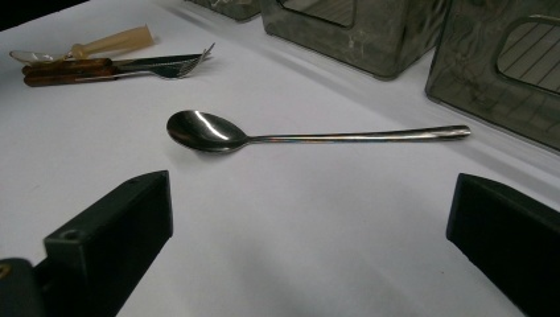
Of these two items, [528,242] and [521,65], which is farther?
[521,65]

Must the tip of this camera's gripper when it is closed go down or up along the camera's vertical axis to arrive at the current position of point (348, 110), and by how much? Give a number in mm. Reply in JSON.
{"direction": "up", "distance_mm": 39}

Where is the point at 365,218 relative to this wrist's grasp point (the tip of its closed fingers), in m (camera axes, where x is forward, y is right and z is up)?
(0.029, 0.033, -0.023)

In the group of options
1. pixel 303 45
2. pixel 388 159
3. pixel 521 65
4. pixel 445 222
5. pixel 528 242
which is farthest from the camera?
pixel 303 45

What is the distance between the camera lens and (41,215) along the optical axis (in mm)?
176

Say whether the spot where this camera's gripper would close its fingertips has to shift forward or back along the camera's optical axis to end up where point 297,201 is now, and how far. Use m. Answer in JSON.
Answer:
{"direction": "forward", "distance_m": 0.042}

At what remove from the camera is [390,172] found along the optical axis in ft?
0.51

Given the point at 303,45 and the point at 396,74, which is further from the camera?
the point at 303,45

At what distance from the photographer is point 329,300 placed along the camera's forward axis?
12.0 cm

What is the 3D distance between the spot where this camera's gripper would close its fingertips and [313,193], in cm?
4.6

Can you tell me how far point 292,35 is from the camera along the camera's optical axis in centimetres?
25.7

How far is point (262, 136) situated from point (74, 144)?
14.9cm

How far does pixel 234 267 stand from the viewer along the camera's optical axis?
5.35 inches

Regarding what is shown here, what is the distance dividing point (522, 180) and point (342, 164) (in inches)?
3.45

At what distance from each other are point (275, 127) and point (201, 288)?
108 mm

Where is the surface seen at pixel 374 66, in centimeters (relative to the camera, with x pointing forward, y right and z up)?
(21.0, 6.9, 6.7)

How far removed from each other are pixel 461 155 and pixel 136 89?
256mm

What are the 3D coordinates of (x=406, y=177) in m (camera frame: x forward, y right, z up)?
(0.153, 0.067, -0.010)

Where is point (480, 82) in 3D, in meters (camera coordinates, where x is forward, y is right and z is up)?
(0.162, 0.114, 0.043)

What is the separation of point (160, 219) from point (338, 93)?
16.4 cm

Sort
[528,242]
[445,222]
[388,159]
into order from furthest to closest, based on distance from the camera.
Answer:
[388,159]
[445,222]
[528,242]

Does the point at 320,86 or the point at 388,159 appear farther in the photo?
the point at 320,86

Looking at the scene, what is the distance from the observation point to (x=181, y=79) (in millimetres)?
255

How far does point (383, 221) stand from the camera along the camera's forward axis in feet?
0.46

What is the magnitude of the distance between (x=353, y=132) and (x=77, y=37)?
379 millimetres

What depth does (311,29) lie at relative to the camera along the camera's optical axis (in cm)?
23.5

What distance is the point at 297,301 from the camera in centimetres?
12.1
